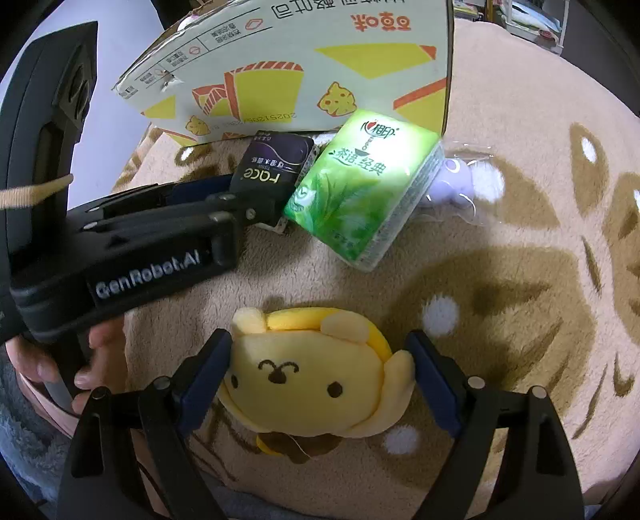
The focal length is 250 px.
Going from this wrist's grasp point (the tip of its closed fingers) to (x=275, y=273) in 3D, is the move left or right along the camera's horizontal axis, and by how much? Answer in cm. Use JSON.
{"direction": "left", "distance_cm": 2.9}

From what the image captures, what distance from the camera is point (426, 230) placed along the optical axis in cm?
12.6

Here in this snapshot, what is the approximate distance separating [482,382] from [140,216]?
0.138 meters

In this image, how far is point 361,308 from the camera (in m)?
0.130

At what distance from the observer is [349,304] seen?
0.435 feet

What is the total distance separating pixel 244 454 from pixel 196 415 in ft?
0.354

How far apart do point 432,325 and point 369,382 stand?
0.047 meters

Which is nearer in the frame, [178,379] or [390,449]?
[178,379]

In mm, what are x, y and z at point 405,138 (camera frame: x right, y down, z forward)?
(39, -58, 96)

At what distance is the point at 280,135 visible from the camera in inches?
5.56

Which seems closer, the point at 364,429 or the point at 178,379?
the point at 178,379

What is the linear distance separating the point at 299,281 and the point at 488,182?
131mm

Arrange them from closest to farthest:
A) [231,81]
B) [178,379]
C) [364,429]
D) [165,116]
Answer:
[178,379] < [364,429] < [231,81] < [165,116]

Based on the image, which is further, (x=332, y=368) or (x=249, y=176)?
(x=249, y=176)

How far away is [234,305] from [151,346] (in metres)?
0.111

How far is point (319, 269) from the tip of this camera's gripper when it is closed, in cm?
3.7

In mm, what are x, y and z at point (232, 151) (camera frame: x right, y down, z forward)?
(-74, -98, 186)

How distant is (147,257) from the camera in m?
0.056

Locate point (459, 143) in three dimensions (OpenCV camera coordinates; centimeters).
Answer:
(9.1, -7.9, 12.7)

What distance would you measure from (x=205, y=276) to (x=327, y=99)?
4.75 inches

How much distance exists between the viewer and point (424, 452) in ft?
0.330

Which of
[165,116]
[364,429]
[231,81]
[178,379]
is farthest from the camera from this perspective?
[165,116]

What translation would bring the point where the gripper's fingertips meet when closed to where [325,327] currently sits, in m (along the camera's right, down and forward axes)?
(0.002, -0.011, -0.027)

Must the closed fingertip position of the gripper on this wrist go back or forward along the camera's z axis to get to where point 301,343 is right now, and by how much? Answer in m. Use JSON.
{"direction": "back", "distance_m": 0.031}

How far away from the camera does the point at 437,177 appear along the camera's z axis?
116mm

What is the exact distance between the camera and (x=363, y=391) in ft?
0.299

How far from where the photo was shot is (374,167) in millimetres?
101
